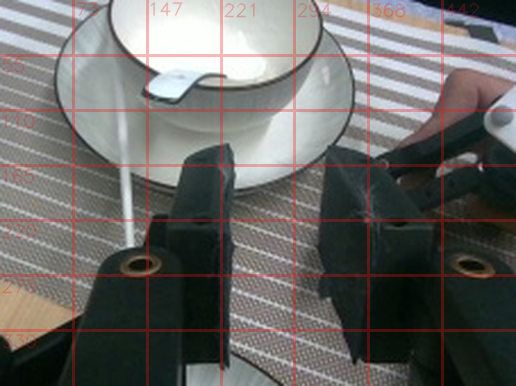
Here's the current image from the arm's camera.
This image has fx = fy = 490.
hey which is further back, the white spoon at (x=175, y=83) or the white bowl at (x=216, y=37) The white bowl
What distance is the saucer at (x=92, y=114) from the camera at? Approx. 280 mm
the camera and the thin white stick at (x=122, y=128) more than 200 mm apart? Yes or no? Yes
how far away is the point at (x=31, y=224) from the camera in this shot Approx. 256 mm
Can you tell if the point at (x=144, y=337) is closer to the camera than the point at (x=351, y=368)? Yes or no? Yes
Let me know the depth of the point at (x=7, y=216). Approx. 256 mm
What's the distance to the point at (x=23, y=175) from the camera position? Approx. 272 mm
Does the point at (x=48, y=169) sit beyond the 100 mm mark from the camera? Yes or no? Yes
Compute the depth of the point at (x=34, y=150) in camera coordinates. Approx. 282 mm
